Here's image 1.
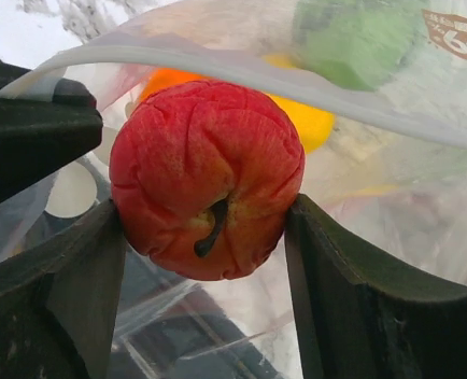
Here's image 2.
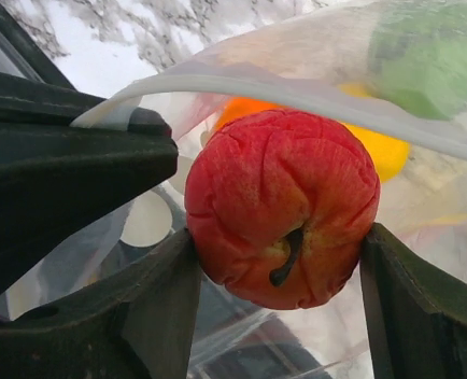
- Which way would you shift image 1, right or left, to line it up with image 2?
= right
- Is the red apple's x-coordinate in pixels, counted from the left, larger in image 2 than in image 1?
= yes
